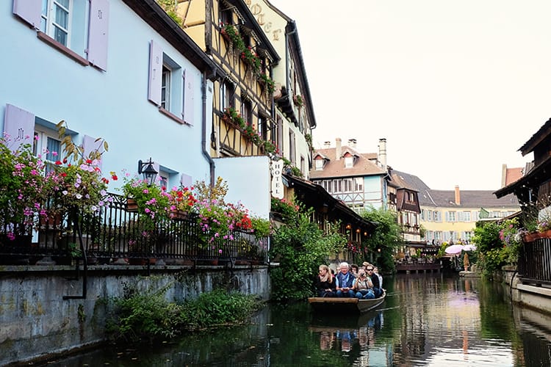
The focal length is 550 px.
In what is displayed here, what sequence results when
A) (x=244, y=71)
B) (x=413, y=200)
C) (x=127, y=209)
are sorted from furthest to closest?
1. (x=413, y=200)
2. (x=244, y=71)
3. (x=127, y=209)

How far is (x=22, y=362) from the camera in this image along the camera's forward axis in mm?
6859

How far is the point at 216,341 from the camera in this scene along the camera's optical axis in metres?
9.48

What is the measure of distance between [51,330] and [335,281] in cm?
967

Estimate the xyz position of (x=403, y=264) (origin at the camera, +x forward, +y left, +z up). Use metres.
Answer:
(53.72, -12.62, -7.99)

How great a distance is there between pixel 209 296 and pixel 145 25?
258 inches

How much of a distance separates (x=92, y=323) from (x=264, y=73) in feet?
52.7

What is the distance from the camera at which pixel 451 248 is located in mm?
51344

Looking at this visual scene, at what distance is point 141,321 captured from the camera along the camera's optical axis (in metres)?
8.82

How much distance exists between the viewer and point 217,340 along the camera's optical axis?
380 inches

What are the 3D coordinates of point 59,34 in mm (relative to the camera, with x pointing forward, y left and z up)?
(10125, 4000, 2759)

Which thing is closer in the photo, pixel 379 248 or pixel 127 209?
pixel 127 209

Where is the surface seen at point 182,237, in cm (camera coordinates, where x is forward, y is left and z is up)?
(1120, 191, -111)

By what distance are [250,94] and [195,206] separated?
965cm

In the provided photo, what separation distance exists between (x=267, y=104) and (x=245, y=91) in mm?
3323

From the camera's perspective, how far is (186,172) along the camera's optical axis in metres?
14.9

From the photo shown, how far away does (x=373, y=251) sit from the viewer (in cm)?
4253

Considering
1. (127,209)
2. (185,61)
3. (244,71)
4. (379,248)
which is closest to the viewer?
(127,209)

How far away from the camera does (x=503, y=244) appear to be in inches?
1077

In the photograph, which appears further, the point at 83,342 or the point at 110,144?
the point at 110,144

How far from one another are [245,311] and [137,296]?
3571 millimetres

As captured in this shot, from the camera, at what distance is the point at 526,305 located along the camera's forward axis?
52.5 feet

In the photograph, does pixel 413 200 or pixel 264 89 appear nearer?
pixel 264 89
